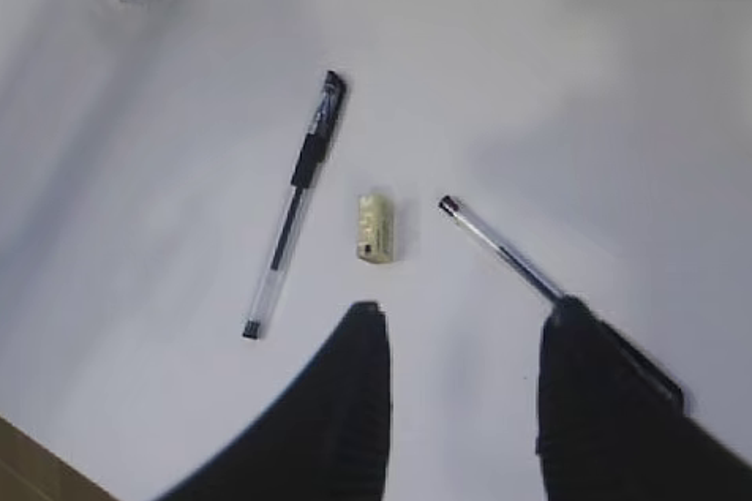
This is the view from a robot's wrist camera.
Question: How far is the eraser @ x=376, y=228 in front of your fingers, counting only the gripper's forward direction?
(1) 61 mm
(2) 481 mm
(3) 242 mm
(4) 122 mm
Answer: 3

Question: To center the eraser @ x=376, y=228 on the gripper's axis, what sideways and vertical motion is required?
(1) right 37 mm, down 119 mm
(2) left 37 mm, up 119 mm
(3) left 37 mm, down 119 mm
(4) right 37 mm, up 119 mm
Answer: 3

